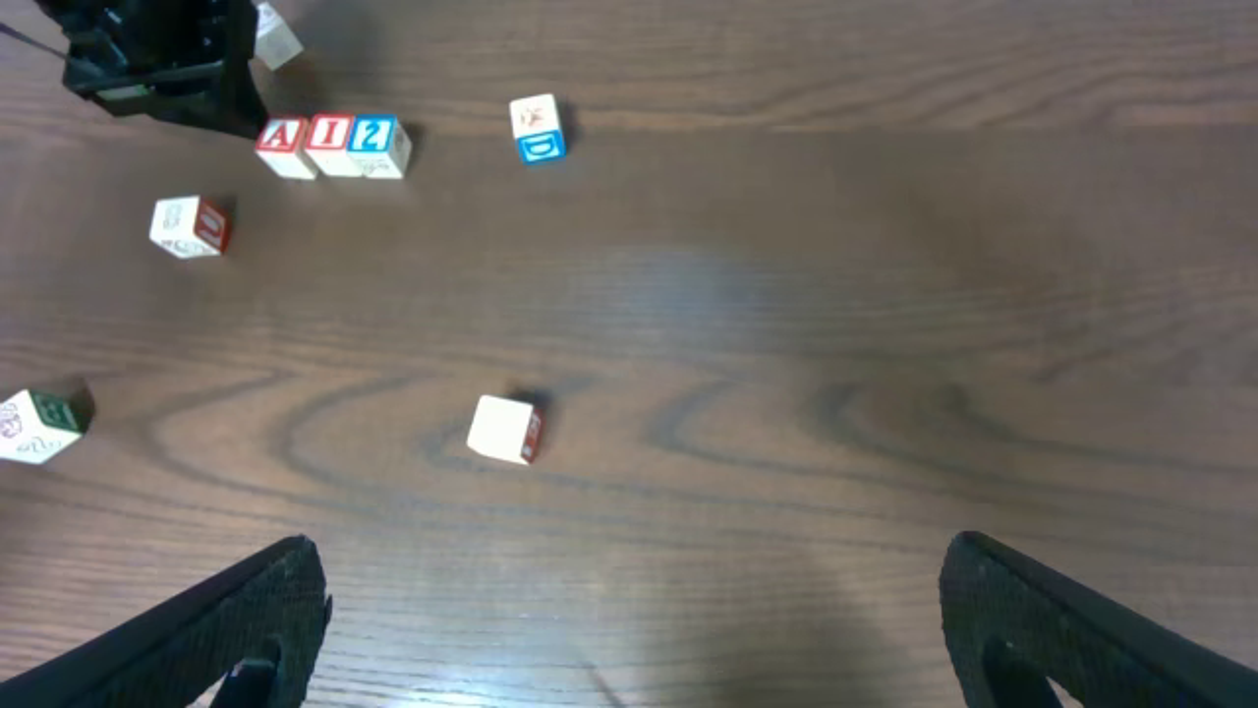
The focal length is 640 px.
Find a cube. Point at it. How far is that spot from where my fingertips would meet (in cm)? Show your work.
Where the fingertips would meet: at (621, 585), depth ≈ 9.5 cm
Cube: at (504, 435), depth ≈ 35.2 cm
Ahead = object depth − fingertip depth = 35.2 − 9.5 = 25.7 cm
Right of the fingertips ≈ -6.5 cm
Down from the fingertips ≈ 1.2 cm
Straight-line distance = √(ahead² + right² + down²) = √(25.7² + (-6.5)² + 1.2²) = 26.5 cm
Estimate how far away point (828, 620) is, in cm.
33.5
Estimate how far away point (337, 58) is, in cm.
49.2
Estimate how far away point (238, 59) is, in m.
0.363
